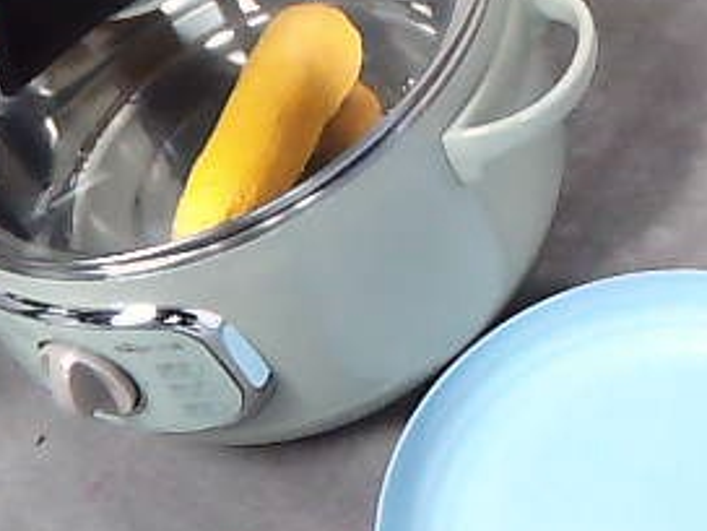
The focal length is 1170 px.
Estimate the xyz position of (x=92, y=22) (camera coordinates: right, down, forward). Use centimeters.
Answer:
(-8.5, -7.9, 38.9)

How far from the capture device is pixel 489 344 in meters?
0.443

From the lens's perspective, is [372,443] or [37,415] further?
[37,415]

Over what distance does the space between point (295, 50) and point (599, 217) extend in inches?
5.66

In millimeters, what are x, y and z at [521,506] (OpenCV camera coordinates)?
(61, 88, 420)

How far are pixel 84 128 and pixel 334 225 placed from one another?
18.0 centimetres

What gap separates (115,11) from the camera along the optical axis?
0.392 m

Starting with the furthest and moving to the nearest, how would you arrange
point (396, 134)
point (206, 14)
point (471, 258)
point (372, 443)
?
point (206, 14) → point (372, 443) → point (471, 258) → point (396, 134)

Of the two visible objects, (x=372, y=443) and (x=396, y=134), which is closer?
(x=396, y=134)

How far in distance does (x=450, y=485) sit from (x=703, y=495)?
90 mm

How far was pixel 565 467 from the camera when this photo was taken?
0.424 meters

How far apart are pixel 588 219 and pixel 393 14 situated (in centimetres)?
12.0

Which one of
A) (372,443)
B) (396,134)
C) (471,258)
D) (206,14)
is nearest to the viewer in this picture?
(396,134)

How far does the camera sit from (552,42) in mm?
415

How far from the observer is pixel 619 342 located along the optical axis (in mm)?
441

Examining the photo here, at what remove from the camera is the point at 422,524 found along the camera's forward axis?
422mm

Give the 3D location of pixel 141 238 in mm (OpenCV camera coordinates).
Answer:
(-91, -12, 507)

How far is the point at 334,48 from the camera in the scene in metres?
0.496

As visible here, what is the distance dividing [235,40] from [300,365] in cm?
17.6

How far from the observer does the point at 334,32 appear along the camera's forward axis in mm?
498

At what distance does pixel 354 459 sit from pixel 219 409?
74 mm

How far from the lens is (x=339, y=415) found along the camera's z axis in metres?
0.436
